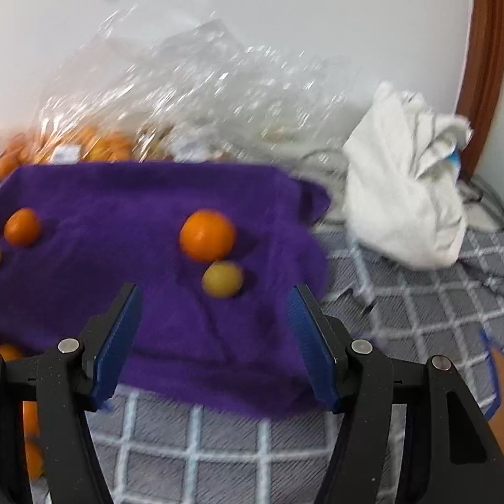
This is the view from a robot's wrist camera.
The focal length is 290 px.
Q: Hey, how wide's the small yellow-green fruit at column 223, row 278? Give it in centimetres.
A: Looks like 2.9 cm.
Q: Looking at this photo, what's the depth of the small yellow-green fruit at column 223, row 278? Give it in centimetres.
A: About 20.0 cm from the camera.
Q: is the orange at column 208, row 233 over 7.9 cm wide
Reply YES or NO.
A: NO
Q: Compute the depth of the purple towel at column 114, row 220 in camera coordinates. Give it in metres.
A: Approximately 0.280 m.
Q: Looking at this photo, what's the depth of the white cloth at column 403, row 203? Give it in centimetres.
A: The depth is 19.6 cm.
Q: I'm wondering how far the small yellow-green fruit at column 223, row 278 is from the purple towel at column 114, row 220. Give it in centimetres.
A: roughly 13.9 cm
